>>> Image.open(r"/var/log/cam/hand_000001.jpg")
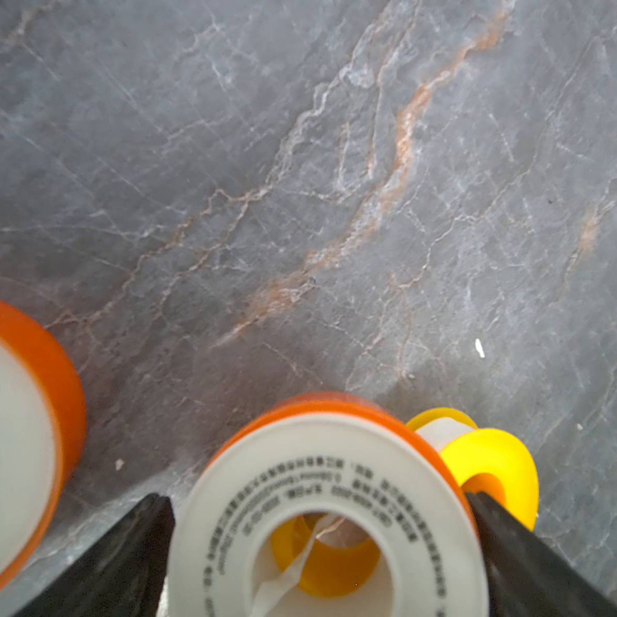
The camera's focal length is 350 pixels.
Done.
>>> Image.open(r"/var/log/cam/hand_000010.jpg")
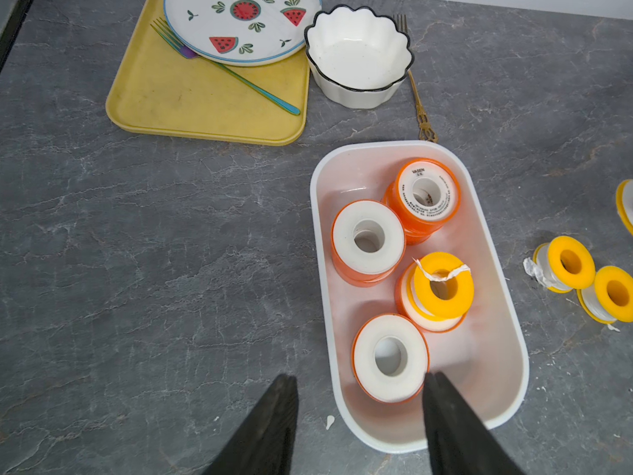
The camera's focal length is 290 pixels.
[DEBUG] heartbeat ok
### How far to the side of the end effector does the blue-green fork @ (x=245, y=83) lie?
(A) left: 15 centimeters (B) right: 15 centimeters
A

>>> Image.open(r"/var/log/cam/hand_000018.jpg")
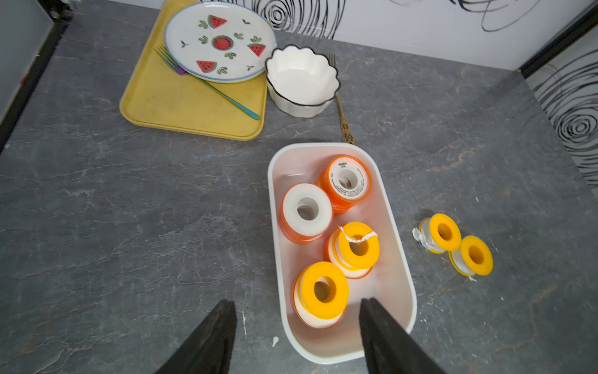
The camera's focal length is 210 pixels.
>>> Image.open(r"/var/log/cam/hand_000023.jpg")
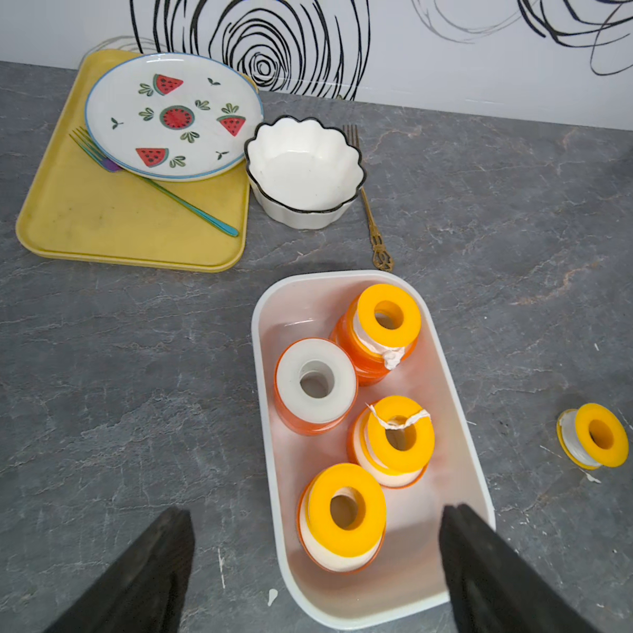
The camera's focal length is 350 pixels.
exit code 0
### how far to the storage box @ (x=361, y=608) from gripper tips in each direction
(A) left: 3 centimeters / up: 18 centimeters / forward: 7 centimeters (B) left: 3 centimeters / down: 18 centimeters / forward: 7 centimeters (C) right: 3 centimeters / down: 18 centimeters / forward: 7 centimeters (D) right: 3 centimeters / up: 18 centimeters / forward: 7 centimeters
C

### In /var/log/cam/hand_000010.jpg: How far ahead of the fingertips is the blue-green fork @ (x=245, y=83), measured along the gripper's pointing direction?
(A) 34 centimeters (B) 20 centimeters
A

